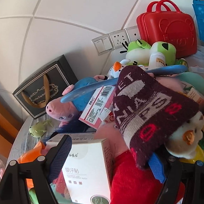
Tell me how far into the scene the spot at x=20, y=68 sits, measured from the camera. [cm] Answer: 41.7 centimeters
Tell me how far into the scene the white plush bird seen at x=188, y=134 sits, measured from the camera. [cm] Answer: 7.4 centimeters
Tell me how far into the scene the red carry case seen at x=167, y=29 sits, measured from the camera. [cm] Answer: 29.5 centimeters
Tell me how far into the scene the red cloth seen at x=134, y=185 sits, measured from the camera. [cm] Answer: 8.8 centimeters
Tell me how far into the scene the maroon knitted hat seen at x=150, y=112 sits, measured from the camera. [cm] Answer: 10.0 centimeters
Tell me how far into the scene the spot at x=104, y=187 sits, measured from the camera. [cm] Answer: 11.5 centimeters
